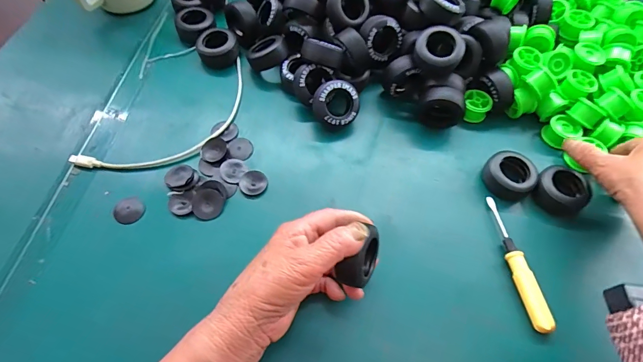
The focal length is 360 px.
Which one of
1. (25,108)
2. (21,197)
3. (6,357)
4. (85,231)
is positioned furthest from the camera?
(21,197)

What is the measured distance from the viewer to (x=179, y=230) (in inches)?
13.17

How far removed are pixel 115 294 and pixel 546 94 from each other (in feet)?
1.573

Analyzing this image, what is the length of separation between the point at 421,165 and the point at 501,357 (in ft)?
0.621

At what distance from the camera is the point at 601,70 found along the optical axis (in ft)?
1.369

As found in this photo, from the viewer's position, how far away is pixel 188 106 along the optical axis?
1.331 ft

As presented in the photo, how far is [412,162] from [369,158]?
0.152ft

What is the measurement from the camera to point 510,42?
0.421 meters

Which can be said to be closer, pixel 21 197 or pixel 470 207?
pixel 470 207

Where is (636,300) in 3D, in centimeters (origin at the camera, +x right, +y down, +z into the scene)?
(19.6, 7.4, 22.4)

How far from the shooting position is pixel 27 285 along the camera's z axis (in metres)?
0.297

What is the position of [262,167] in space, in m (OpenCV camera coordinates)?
(-0.061, -0.014, 0.371)

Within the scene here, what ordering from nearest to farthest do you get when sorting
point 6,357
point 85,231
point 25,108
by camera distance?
1. point 6,357
2. point 85,231
3. point 25,108

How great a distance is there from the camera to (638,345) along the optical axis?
21.5cm

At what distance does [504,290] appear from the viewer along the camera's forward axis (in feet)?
1.059

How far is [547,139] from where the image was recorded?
40.9 centimetres

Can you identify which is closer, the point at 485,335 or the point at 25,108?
the point at 485,335

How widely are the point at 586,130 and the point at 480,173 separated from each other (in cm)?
13.5

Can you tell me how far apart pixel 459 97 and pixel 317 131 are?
156mm

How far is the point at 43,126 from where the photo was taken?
14.91 inches

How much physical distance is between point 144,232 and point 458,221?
29.9 cm

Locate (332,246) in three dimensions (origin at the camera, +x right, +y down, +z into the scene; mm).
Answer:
(7, 44, 244)

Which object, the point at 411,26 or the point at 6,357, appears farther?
the point at 411,26
